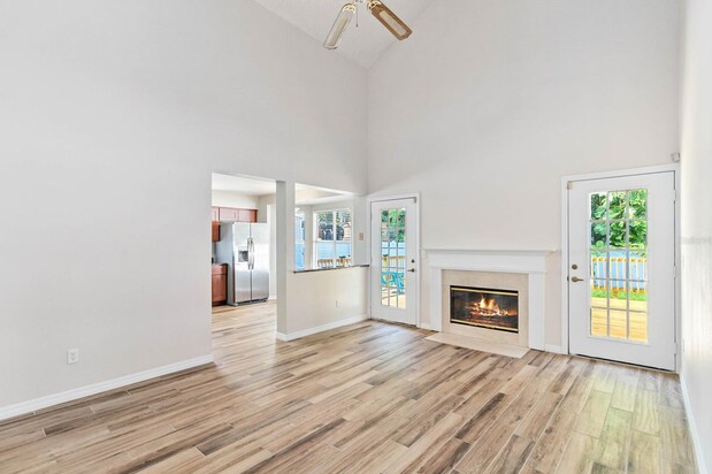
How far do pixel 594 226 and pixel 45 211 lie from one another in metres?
5.42

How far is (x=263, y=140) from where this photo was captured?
453cm

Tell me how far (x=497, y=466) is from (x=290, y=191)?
3.83 meters

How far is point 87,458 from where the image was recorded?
2188 millimetres

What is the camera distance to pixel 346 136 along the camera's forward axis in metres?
5.77

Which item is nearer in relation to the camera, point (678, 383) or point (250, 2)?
point (678, 383)

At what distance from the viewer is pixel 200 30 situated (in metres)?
3.90

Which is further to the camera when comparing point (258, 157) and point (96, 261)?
point (258, 157)

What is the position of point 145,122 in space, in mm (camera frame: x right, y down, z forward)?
(-2102, -1141, 3483)

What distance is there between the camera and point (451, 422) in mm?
2612

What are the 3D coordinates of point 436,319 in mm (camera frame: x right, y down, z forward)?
(1195, 1225, 5213)

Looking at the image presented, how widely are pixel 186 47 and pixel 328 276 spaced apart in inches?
134

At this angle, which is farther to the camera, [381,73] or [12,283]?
[381,73]

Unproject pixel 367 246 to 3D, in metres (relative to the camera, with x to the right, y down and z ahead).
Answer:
(0.20, 0.17, 6.13)

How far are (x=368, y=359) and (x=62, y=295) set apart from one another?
2998 mm

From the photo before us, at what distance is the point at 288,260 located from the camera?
4799 millimetres

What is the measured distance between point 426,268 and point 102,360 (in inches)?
162

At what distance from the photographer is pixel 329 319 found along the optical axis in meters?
5.37

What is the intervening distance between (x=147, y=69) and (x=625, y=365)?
5843mm

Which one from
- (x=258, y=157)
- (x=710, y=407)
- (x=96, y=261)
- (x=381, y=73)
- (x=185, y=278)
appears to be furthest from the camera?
(x=381, y=73)

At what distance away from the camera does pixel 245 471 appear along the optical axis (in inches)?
80.9

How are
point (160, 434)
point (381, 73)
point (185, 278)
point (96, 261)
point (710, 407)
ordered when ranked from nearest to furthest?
point (710, 407) < point (160, 434) < point (96, 261) < point (185, 278) < point (381, 73)

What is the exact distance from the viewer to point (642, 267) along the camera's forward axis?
373cm
